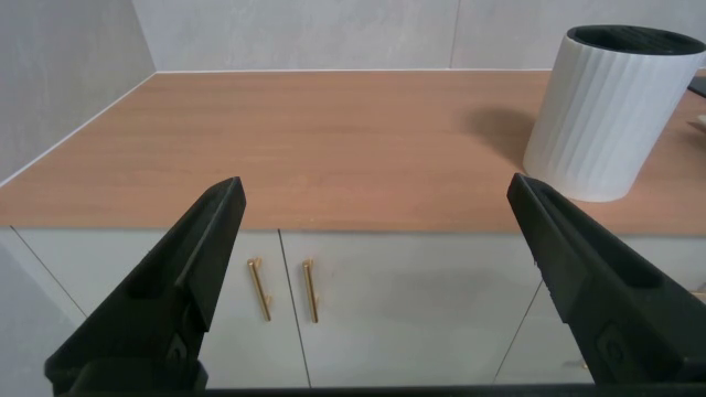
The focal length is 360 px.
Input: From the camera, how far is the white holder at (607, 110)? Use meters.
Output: 0.421 meters
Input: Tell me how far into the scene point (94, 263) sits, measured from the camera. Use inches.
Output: 20.8 inches
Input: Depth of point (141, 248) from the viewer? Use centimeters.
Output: 50.2 centimeters
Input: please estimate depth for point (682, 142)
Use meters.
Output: 0.643 meters
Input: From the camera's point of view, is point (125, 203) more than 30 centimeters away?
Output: yes
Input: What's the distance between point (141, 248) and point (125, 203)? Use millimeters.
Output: 71 millimeters
